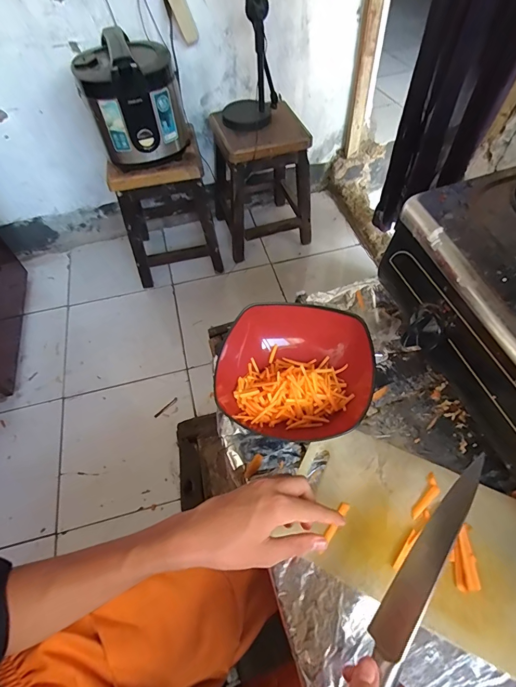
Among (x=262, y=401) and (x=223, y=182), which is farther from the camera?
(x=223, y=182)

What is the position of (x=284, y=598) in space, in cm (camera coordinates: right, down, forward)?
(2.5, 24.7, 35.2)

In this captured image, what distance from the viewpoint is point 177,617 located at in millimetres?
391

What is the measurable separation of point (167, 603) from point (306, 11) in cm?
162.9

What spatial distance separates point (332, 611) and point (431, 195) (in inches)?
17.66

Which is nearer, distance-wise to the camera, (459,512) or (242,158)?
(459,512)

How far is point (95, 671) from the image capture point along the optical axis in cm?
36.2

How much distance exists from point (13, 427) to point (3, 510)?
0.251 metres

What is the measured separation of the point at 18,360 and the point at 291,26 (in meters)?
1.459

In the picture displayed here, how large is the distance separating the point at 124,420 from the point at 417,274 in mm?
994

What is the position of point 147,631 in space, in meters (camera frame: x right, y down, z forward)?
(-0.116, 0.304, 0.385)

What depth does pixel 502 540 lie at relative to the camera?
35.5 centimetres

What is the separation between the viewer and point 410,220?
0.420 m

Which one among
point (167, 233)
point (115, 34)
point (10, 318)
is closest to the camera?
point (115, 34)

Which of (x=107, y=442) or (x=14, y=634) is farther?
(x=107, y=442)

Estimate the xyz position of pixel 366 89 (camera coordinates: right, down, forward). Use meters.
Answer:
(0.425, -0.997, 1.430)

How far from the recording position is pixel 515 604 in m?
0.327

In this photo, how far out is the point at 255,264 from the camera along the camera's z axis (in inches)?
58.71

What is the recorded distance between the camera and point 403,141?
1.200 meters

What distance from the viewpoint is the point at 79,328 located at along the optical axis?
1342mm

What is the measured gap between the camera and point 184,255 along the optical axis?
1.411m

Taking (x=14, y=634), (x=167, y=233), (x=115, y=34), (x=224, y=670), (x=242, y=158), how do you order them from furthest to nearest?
1. (x=167, y=233)
2. (x=242, y=158)
3. (x=115, y=34)
4. (x=224, y=670)
5. (x=14, y=634)

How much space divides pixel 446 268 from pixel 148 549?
0.383 meters
